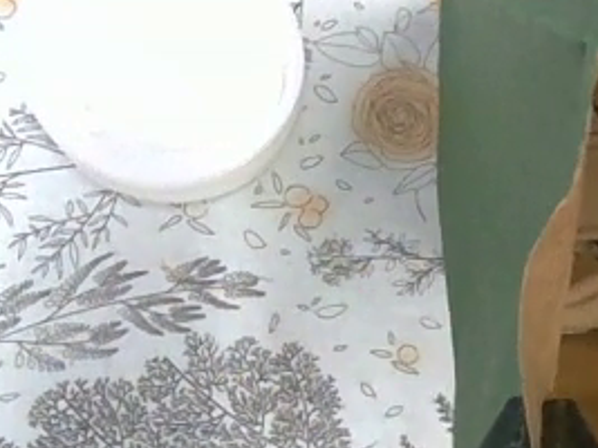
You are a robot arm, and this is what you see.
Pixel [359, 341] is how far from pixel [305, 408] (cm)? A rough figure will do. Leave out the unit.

3

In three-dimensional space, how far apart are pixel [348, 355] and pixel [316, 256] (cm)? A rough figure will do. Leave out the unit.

4

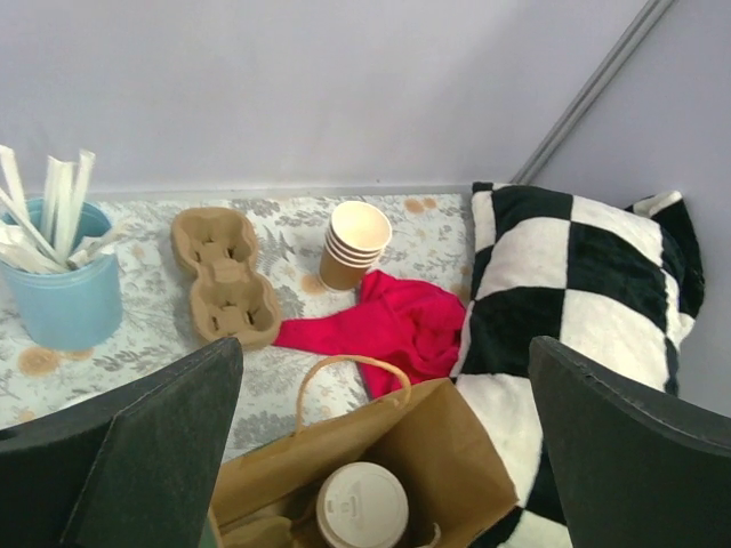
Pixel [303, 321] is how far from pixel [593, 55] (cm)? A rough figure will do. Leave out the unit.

69

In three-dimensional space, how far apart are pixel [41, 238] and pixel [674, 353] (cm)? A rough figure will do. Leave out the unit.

79

